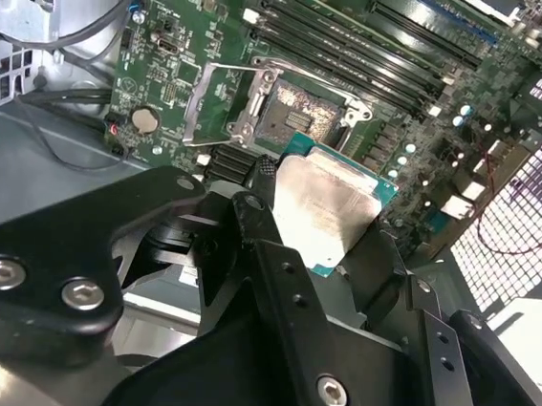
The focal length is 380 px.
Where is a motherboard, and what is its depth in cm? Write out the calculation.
Position in the image: (404, 85)
Endpoints: (109, 128), (512, 128)
Size in pixels = 512 - 109 = 403 px
Actual size ≈ 31.7 cm
Distance = focal length * actual size / size in pixels = 380 * 31.7 / 403 = 29.9 cm
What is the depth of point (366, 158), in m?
0.318
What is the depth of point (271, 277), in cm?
8.0
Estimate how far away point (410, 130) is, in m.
0.308
